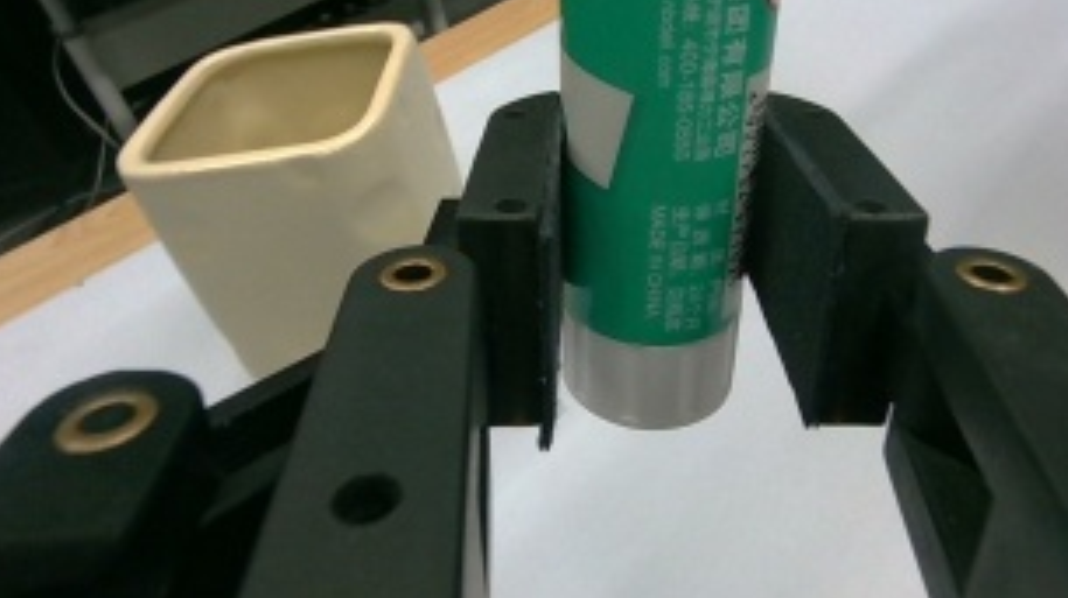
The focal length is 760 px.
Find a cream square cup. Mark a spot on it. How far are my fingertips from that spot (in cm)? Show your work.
Where the fingertips would meet: at (671, 236), depth ≈ 11.2 cm
Cream square cup: at (285, 162), depth ≈ 20.4 cm
Ahead = object depth - fingertip depth = 20.4 - 11.2 = 9.2 cm
Right of the fingertips ≈ -9.5 cm
Down from the fingertips ≈ -1.4 cm
Straight-line distance = √(ahead² + right² + down²) = √(9.2² + (-9.5)² + (-1.4)²) = 13.3 cm
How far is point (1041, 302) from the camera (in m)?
0.070
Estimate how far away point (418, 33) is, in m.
2.078
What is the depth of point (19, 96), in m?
1.430
